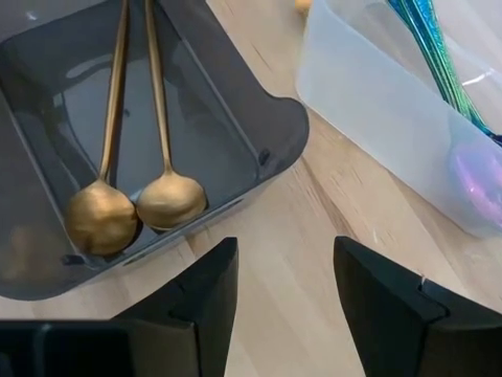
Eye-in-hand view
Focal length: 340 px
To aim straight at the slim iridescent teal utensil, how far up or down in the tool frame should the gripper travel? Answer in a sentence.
The end-effector-frame vertical offset from the gripper line to the slim iridescent teal utensil comes out to 5.7 cm up.
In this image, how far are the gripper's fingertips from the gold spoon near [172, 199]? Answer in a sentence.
The gold spoon near [172, 199] sits 9.7 cm from the gripper's fingertips.
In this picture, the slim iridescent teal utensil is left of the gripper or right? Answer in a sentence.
With the gripper as reference, the slim iridescent teal utensil sits to the right.
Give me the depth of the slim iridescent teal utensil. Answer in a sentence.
The camera's distance to the slim iridescent teal utensil comes out to 23.1 cm.
